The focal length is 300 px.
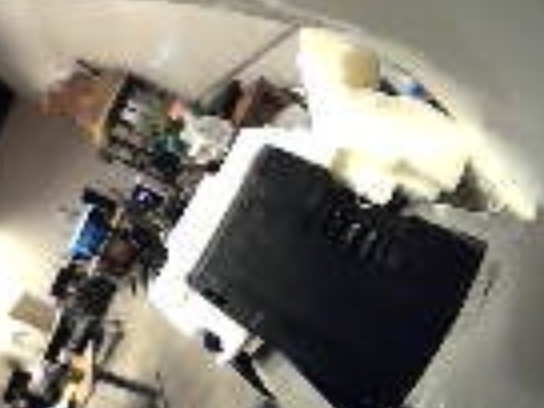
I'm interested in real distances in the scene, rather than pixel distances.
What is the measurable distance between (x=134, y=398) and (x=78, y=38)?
3352mm

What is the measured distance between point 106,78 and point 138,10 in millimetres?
909

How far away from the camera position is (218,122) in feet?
4.309

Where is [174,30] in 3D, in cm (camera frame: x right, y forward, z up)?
(-40.2, 128.9, 84.5)

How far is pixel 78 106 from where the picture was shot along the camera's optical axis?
5.941ft

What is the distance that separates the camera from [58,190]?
4774 mm

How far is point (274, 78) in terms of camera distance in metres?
1.435

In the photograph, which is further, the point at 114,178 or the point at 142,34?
the point at 114,178

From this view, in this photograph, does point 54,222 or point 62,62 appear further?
point 54,222

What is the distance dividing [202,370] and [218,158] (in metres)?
1.579

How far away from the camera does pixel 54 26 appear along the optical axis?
4.865ft

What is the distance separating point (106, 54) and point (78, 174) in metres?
4.206

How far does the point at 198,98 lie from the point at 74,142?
4.587 metres

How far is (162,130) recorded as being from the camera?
1.298 meters

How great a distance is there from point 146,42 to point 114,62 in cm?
55.4

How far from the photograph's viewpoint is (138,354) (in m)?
2.994

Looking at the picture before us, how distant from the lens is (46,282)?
14.759ft

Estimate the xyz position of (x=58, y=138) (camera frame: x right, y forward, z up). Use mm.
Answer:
(-4143, 4909, 1407)

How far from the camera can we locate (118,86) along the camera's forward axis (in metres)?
1.893

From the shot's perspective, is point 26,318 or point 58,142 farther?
point 58,142

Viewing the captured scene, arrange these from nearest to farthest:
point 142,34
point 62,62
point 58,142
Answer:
point 142,34 → point 62,62 → point 58,142

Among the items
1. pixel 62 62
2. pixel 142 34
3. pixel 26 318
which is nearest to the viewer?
pixel 142 34

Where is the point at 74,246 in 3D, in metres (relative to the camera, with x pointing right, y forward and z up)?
(-3.008, 3.978, -0.690)
